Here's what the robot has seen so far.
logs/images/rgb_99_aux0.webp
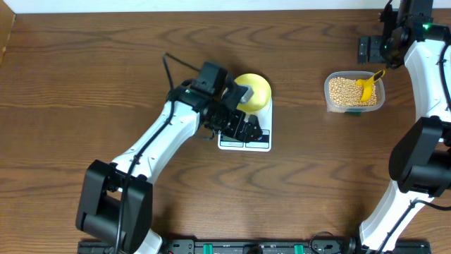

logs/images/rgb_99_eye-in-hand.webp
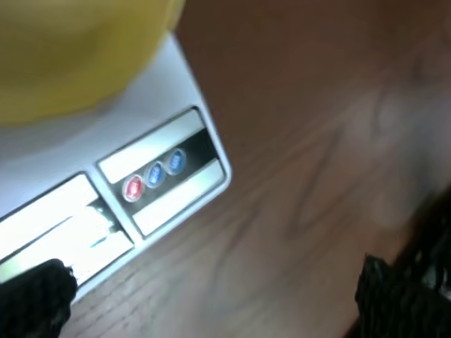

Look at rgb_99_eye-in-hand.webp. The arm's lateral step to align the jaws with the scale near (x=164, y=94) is 0.029 m to the left.
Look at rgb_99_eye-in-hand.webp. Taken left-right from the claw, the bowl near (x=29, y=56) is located 0.072 m to the left.
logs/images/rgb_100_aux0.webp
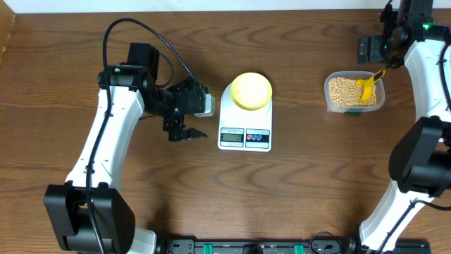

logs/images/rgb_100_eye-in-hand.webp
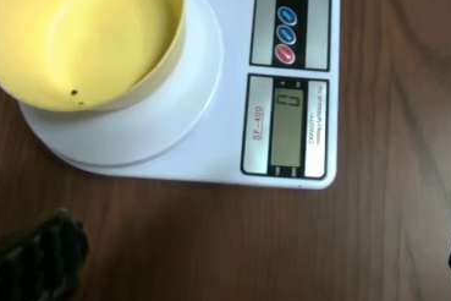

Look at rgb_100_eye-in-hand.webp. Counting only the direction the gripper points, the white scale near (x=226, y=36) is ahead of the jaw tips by 0.199 m.
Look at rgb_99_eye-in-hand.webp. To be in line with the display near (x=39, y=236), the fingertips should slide 0.087 m to the left.
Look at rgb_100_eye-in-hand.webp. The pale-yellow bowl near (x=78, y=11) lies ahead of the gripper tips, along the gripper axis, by 0.193 m.
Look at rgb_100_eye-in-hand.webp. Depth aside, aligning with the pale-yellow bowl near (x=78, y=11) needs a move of 0.129 m to the left and 0.007 m up.
